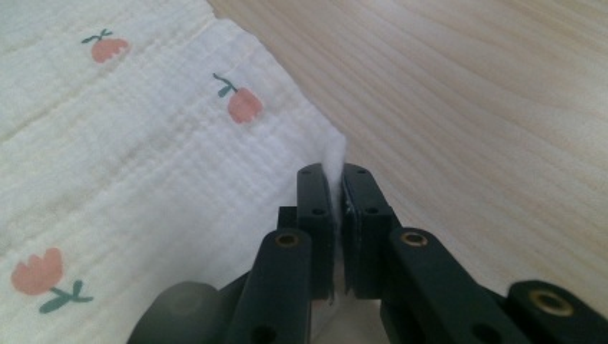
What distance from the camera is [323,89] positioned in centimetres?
13.4

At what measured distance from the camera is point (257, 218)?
0.366ft

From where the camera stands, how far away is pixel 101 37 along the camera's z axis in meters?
0.157

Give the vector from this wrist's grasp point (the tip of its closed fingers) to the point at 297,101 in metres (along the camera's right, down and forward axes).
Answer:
(-0.011, -0.039, 0.020)

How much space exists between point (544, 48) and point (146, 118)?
17.7 cm

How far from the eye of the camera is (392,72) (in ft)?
0.447

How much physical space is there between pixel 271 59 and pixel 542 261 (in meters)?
0.130

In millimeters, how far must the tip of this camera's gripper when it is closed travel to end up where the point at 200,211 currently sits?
47

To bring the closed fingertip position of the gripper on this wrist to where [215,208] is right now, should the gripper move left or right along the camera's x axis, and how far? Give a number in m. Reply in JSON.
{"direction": "left", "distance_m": 0.041}

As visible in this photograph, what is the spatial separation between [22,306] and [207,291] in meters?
0.091

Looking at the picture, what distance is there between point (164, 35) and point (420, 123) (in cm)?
13.1

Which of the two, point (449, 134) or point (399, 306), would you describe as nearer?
point (399, 306)

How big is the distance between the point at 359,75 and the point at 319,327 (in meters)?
0.102

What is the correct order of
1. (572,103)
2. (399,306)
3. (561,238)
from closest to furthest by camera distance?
(399,306) < (561,238) < (572,103)

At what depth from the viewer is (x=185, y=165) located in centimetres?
12.2

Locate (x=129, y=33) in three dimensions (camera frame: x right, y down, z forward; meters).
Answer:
(-0.088, -0.071, 0.157)

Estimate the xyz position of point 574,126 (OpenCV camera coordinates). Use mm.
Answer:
(105, -18, 119)

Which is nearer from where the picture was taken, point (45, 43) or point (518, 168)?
point (518, 168)

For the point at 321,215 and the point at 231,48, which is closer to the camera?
the point at 321,215

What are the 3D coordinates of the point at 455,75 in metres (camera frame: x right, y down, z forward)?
(0.066, -0.042, 0.133)

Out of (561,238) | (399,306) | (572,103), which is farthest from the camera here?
(572,103)

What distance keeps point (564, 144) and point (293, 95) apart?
10.6 centimetres

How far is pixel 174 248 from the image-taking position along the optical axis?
108 millimetres

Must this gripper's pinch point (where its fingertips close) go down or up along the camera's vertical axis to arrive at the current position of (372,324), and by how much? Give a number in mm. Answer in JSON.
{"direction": "down", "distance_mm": 38}

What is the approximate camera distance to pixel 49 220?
0.376 feet

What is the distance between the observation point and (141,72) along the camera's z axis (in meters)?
0.145

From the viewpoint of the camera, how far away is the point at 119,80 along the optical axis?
0.471 ft
